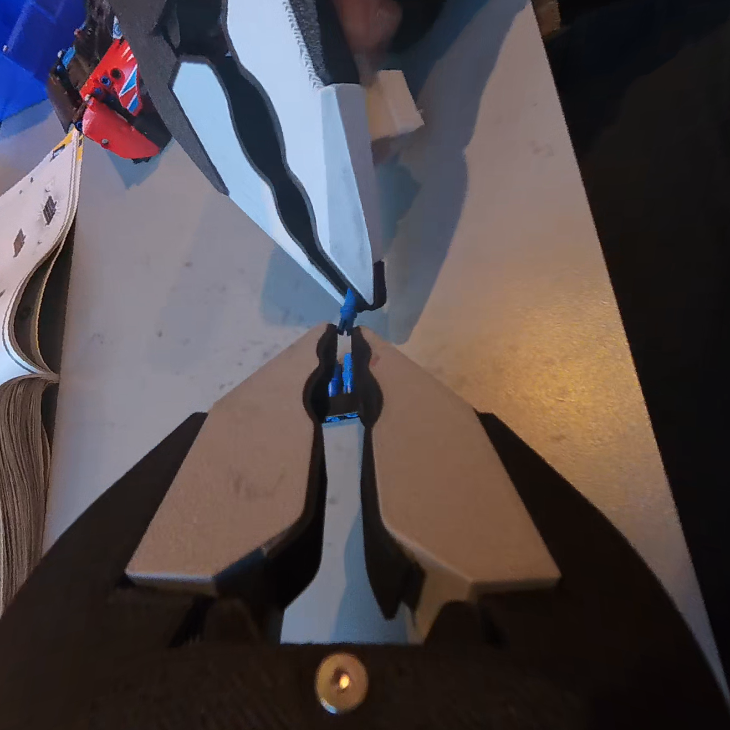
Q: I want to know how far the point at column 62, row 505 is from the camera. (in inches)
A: It's roughly 9.7in from the lens.
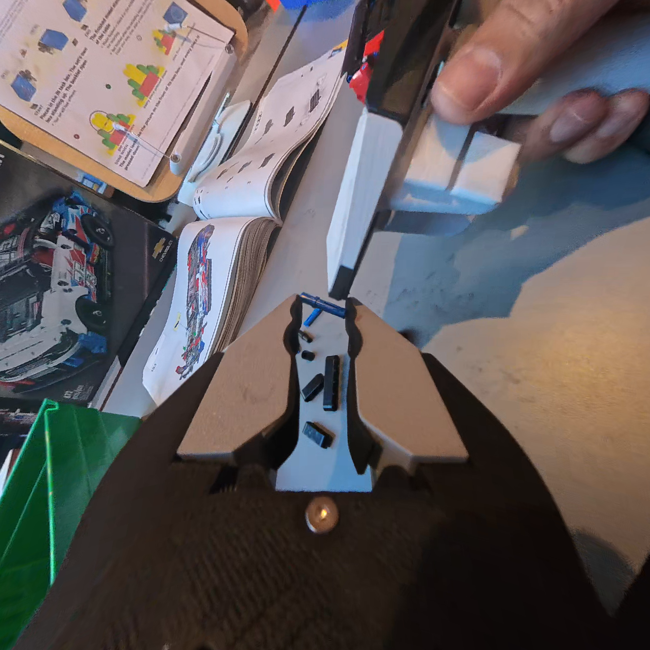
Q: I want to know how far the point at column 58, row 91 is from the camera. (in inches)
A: It's roughly 14.9in from the lens.
